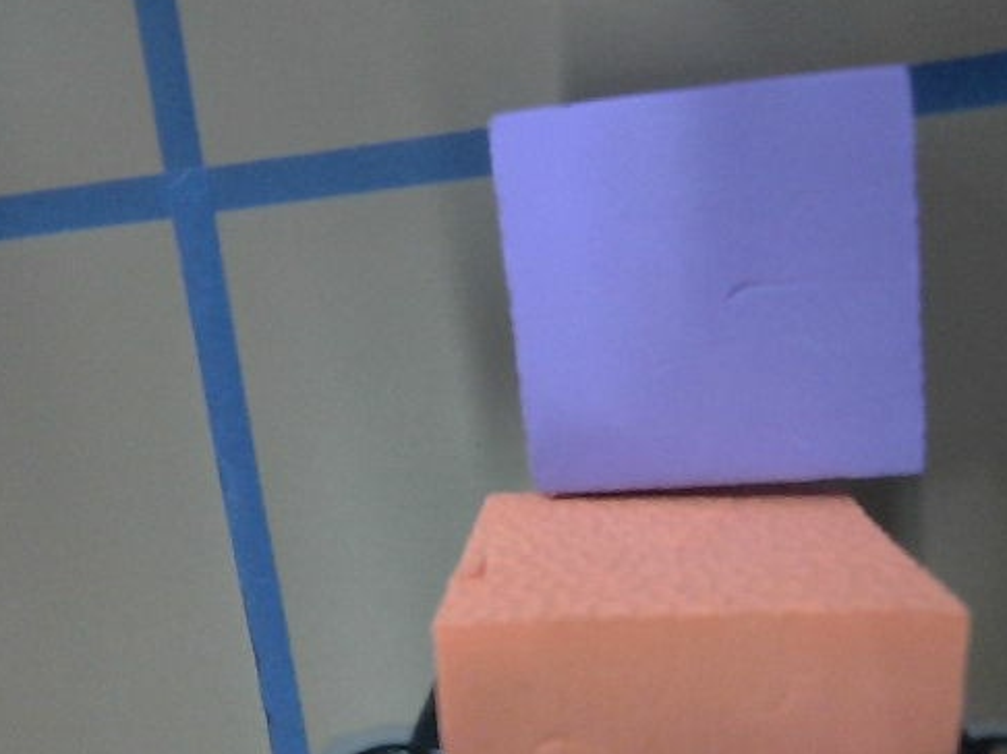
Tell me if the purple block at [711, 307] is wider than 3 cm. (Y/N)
Y

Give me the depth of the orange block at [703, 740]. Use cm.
~11.0 cm

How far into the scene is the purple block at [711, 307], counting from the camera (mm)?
~138 mm

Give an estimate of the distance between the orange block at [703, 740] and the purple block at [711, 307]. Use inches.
~2.4 in

